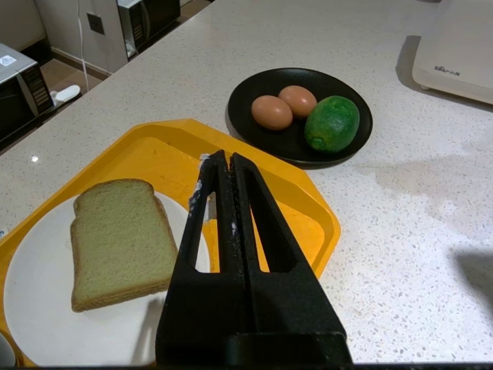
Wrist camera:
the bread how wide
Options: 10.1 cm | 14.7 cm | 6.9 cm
10.1 cm

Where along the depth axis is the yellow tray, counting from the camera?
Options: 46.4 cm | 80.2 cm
46.4 cm

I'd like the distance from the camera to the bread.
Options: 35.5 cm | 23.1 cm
35.5 cm

